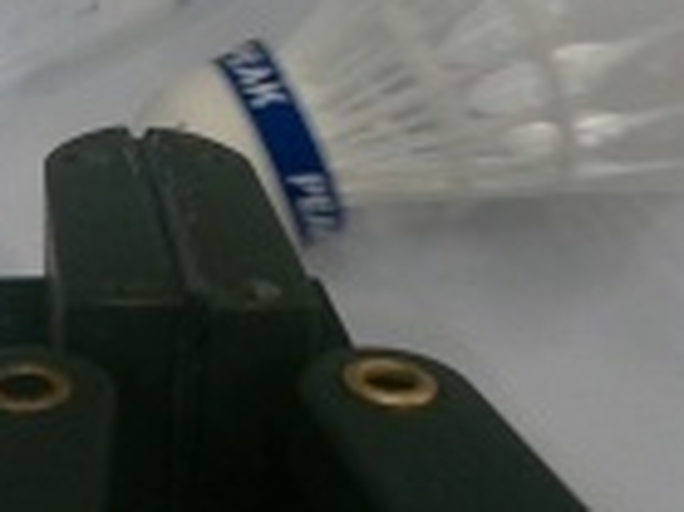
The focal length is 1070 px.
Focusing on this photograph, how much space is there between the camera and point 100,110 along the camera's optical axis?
14.8 cm

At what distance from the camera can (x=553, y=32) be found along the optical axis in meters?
0.11

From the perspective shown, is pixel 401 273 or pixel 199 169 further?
pixel 401 273

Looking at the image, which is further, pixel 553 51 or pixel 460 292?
pixel 460 292

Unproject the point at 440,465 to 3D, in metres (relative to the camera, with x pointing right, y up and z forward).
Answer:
(0.006, -0.013, 0.069)

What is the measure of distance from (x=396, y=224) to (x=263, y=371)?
0.231 feet

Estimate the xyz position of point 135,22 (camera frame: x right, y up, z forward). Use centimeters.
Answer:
(-3.0, 3.5, 15.7)

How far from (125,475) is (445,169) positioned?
48mm

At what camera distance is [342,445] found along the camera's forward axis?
0.07 meters

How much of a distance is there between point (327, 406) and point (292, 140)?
0.04 meters

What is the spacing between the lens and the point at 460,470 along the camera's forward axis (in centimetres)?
6.9

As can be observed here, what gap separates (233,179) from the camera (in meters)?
0.10

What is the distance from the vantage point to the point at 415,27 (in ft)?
0.36

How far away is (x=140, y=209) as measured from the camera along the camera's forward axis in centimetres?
9.3

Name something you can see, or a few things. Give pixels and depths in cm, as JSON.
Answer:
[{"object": "shuttlecock", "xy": [602, 27], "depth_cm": 10.9}]

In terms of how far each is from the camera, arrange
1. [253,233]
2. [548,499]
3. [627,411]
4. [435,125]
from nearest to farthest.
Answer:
1. [548,499]
2. [253,233]
3. [435,125]
4. [627,411]

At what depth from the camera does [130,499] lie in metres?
0.08
